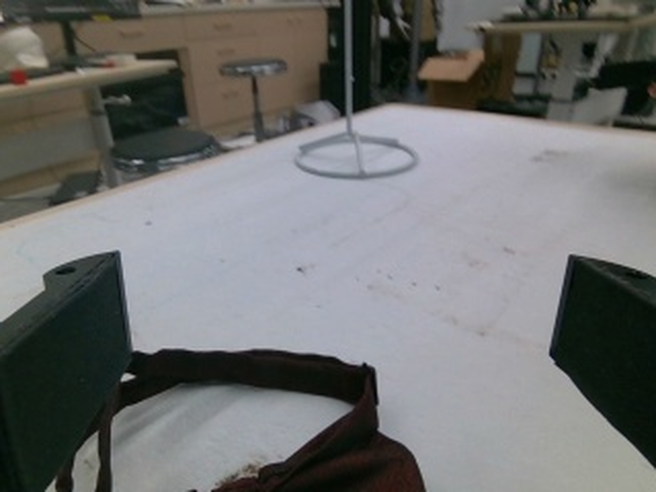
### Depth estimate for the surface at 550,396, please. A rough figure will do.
The depth is 8 in.

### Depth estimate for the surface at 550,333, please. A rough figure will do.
The depth is 10 in.

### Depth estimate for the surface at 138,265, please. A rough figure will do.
The depth is 12 in.

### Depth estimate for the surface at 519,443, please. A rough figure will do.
The depth is 7 in.

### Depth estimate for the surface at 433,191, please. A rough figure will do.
The depth is 17 in.

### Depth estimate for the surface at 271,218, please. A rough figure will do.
The depth is 15 in.

